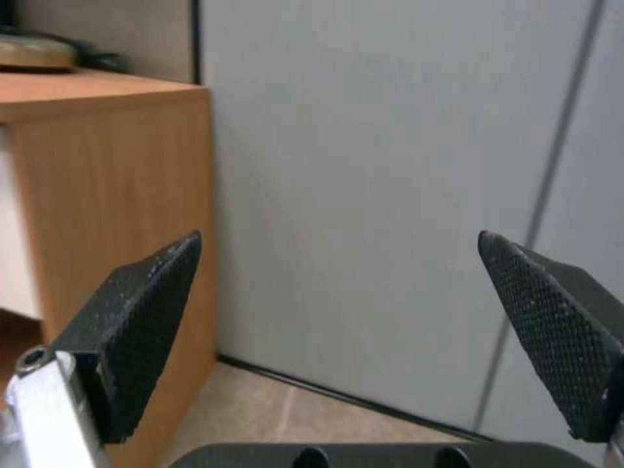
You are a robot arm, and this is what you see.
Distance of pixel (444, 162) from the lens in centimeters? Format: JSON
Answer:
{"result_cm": 55.7}
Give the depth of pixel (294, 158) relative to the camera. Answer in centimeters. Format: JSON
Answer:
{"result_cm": 59.9}
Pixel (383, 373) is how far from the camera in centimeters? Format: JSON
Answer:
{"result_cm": 72.3}
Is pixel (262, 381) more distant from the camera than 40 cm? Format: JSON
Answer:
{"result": true}
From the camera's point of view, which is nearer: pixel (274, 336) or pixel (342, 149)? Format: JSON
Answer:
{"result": "pixel (342, 149)"}
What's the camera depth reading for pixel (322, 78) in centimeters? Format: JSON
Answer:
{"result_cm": 54.6}
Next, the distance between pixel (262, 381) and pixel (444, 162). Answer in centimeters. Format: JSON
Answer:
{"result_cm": 52.9}
